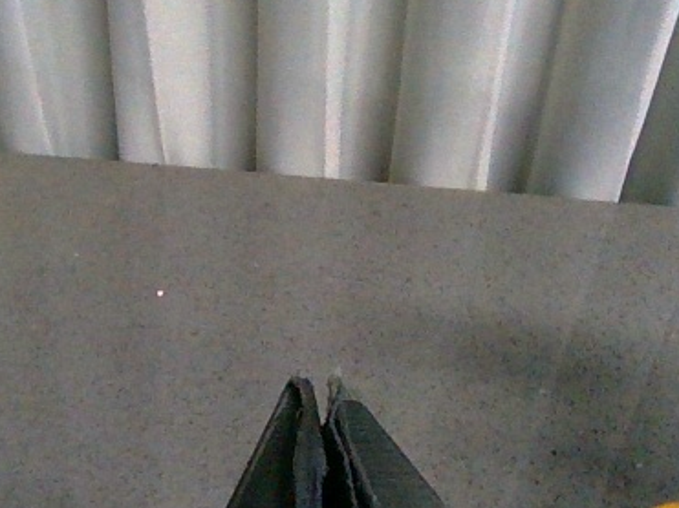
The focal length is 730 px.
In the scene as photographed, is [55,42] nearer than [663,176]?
Yes

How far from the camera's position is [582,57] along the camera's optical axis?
64.0 centimetres

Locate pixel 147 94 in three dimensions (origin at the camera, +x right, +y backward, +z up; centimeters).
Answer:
(-17.5, -64.9, 14.6)

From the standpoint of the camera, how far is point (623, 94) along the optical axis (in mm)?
641

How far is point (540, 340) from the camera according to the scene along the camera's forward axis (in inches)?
20.38

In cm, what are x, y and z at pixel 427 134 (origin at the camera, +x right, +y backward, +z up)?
(7.9, -68.7, 11.0)

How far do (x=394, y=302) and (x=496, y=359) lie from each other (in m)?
0.085

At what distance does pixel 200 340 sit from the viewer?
48.5 centimetres

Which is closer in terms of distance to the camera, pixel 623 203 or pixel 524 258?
pixel 524 258

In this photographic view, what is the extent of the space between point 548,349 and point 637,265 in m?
0.155

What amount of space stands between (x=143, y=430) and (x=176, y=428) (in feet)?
0.062

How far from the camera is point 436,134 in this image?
68.3 centimetres

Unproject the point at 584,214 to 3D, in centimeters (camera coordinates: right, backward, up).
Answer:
(21.9, -68.9, 3.6)

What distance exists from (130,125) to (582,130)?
412mm

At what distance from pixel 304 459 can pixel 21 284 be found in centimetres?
50.0

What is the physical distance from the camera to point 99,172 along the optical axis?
0.700m

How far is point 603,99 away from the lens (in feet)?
2.128

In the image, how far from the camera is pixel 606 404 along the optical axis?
0.468 metres

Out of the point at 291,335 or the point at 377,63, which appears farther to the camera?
the point at 377,63

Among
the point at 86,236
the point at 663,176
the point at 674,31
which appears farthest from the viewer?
the point at 663,176

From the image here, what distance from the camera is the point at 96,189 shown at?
0.667 metres

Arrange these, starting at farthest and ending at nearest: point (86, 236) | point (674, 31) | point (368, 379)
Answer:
point (674, 31) → point (86, 236) → point (368, 379)

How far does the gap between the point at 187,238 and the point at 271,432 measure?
530mm
